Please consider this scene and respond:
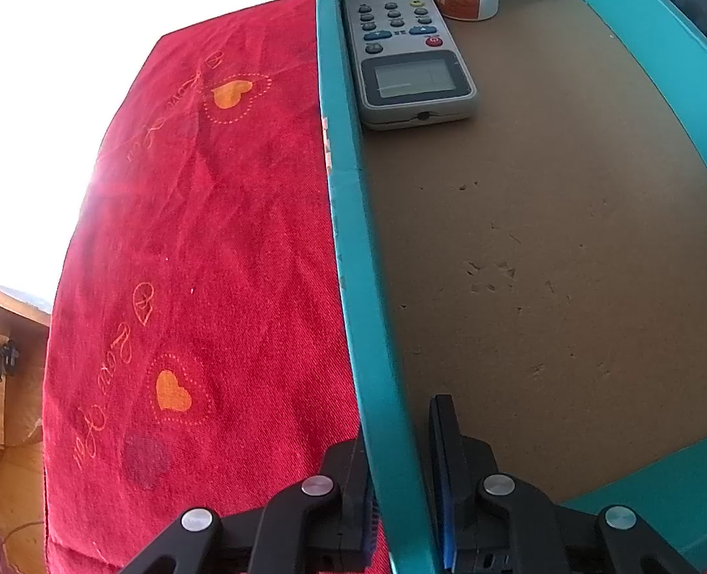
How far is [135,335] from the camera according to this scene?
166 mm

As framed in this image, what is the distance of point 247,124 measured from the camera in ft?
0.646

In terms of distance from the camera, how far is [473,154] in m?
0.164

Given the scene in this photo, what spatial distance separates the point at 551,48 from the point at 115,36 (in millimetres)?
386

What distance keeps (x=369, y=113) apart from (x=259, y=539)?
162mm

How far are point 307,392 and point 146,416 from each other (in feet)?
0.252

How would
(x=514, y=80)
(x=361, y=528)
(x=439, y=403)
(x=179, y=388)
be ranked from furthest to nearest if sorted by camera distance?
(x=514, y=80)
(x=179, y=388)
(x=439, y=403)
(x=361, y=528)

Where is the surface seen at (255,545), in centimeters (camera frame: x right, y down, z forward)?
(-1.9, 4.6, 6.0)

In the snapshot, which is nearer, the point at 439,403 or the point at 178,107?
the point at 439,403

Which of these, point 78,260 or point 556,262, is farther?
point 78,260

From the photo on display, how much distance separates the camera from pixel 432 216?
0.512 ft

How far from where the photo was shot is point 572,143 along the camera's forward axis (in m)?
0.158

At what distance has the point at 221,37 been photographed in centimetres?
24.0

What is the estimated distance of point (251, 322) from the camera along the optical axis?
0.157 meters

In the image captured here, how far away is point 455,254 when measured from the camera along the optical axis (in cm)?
14.9

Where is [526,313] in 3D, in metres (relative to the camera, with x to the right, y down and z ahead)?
(0.063, 0.009, 0.137)

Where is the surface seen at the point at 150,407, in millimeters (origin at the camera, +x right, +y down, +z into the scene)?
(-90, 50, 153)

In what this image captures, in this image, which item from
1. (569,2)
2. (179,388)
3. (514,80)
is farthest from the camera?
(569,2)

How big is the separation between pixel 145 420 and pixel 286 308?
0.268 ft

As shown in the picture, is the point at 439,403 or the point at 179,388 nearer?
the point at 439,403

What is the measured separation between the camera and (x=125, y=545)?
5.22 inches

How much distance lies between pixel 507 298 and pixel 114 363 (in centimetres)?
17.6

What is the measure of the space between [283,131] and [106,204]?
0.114 metres
